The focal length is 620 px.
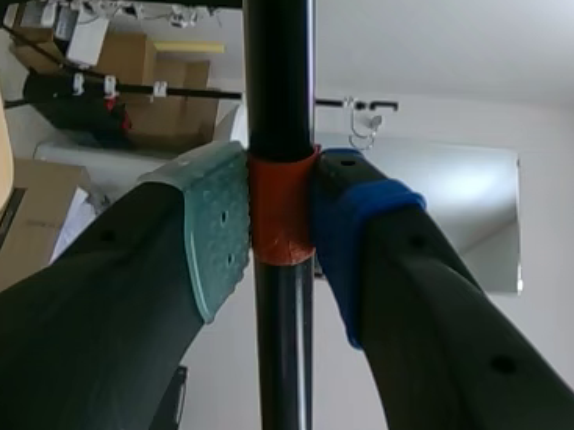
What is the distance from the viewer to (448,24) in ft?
6.500

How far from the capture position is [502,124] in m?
2.500

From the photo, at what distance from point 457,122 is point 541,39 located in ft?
1.898

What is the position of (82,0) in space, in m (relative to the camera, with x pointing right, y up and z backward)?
(-0.637, 0.668, -1.896)

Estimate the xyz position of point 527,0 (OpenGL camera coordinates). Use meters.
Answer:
(0.752, 0.668, -1.799)

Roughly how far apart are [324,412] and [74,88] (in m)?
1.419

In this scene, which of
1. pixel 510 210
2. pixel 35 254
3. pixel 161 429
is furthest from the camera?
pixel 510 210

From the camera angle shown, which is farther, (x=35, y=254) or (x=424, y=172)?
(x=424, y=172)

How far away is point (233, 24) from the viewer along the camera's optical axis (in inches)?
83.54

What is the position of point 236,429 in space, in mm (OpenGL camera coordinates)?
(-170, -745, -2250)

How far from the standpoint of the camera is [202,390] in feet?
7.464

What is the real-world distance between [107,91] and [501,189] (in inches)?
61.98

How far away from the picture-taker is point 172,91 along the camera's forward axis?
5.653ft

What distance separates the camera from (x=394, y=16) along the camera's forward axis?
197.8cm

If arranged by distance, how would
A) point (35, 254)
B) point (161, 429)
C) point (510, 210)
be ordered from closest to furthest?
1. point (35, 254)
2. point (161, 429)
3. point (510, 210)

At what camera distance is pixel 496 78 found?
7.537ft

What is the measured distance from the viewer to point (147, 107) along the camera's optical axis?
2405 mm

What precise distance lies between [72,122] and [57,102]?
186mm

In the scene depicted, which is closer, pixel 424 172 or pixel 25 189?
pixel 25 189

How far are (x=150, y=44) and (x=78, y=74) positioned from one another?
1.816 feet

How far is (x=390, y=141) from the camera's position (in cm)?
250.5

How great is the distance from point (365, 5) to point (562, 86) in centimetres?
91.9

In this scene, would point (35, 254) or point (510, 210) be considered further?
point (510, 210)
